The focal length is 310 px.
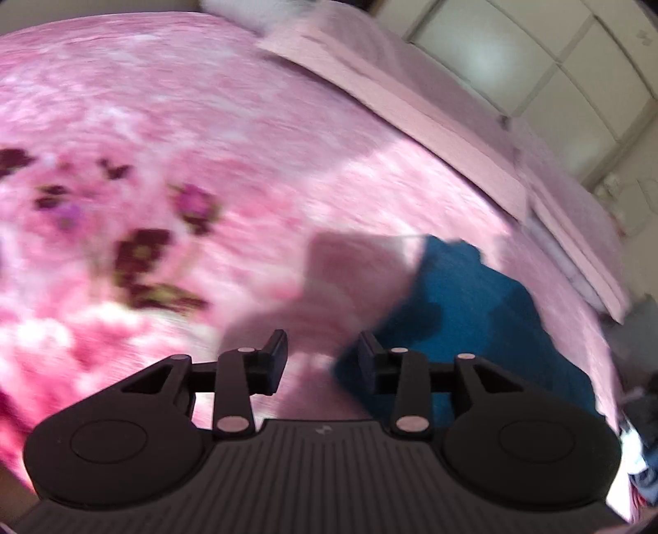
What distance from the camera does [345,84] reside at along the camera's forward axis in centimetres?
55.8

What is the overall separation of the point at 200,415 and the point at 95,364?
0.06 m

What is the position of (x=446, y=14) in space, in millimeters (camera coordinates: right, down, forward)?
(802, -1665, 1423)

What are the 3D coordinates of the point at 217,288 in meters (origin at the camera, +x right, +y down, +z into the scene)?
(-0.065, 0.014, 0.177)

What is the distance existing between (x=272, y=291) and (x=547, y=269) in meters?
0.80

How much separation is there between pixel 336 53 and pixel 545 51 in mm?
1974

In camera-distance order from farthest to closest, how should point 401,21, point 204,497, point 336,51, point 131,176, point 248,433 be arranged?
point 401,21 > point 336,51 > point 131,176 > point 248,433 > point 204,497

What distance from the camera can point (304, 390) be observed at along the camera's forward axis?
16.6cm

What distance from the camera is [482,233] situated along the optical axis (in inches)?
20.71

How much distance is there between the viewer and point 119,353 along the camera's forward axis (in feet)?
0.39

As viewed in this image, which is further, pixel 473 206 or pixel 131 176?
pixel 473 206

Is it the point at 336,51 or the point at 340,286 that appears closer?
the point at 340,286

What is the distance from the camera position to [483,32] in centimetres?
141.3

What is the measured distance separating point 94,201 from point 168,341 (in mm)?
109

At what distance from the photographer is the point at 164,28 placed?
404mm

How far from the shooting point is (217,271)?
184mm

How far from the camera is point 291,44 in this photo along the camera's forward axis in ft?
1.66

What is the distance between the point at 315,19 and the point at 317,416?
68.8 cm

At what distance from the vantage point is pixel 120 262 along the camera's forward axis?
5.80 inches

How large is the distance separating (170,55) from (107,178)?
32.8cm

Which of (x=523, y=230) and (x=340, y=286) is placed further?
(x=523, y=230)

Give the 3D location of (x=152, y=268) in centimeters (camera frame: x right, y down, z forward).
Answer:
(-9.9, 0.3, 15.8)

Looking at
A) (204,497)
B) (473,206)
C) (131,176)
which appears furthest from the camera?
(473,206)
